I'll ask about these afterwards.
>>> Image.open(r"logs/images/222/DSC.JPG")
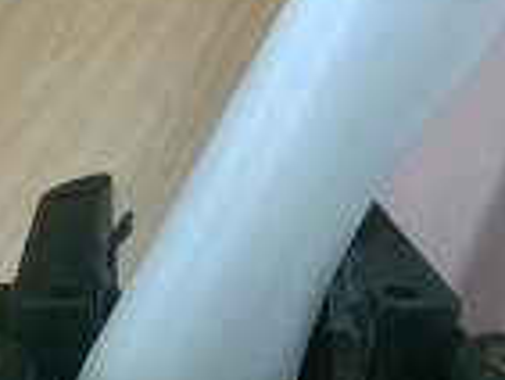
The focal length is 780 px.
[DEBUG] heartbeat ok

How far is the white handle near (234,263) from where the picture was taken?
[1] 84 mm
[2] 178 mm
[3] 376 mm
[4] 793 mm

[1] 84 mm

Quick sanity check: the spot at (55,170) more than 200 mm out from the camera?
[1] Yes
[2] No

[1] Yes

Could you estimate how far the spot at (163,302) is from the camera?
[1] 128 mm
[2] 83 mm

[2] 83 mm

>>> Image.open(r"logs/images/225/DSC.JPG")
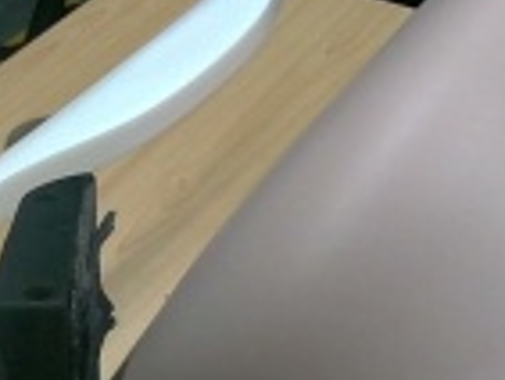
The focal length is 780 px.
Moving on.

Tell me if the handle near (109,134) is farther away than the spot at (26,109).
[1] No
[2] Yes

[1] No

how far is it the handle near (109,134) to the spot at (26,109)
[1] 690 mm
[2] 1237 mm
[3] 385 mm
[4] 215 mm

[3] 385 mm

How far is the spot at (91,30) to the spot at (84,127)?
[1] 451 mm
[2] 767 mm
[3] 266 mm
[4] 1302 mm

[1] 451 mm

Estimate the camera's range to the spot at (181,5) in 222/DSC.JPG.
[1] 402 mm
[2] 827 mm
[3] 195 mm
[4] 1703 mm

[1] 402 mm

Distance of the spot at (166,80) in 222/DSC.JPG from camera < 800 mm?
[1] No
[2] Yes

[2] Yes

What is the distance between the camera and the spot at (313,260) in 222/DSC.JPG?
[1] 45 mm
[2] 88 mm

[2] 88 mm

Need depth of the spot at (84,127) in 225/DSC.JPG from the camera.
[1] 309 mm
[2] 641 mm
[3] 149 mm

[3] 149 mm

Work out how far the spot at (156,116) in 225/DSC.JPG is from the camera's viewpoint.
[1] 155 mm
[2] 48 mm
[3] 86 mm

[1] 155 mm

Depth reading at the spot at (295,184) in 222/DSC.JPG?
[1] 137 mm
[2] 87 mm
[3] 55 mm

[2] 87 mm

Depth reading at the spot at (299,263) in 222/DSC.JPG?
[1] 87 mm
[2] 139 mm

[1] 87 mm

